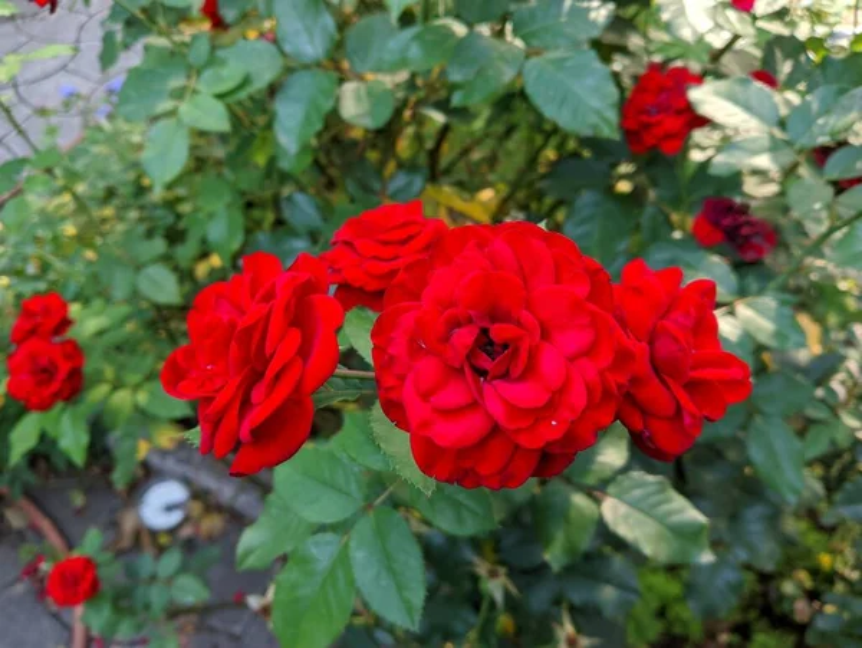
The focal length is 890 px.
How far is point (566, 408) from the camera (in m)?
0.208
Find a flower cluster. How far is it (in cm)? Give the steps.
Location: (460, 349)
Edge pixels: (180, 349), (744, 367)
Span in the image = √((744 − 180)² + (367 − 349)²) = 564 px
Physical span ≈ 14.1 cm
Distance = focal length × physical span ÷ span in the image = 890 × 14.1 ÷ 564 = 22.2 cm
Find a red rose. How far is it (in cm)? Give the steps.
Location: (500, 355)
Edge pixels: (469, 487), (532, 226)
Span in the image = √((532 − 469)² + (487 − 226)²) = 268 px
Physical span ≈ 6.5 cm
Distance = focal length × physical span ÷ span in the image = 890 × 6.5 ÷ 268 = 21.6 cm
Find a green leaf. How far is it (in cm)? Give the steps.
Location: (390, 568)
Edge pixels: (372, 512), (408, 628)
Span in the image = √((408 − 372)² + (628 − 512)²) = 121 px
Physical span ≈ 4.0 cm
Distance = focal length × physical span ÷ span in the image = 890 × 4.0 ÷ 121 = 29.4 cm
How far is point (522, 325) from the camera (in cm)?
21.5
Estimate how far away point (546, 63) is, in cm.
35.6
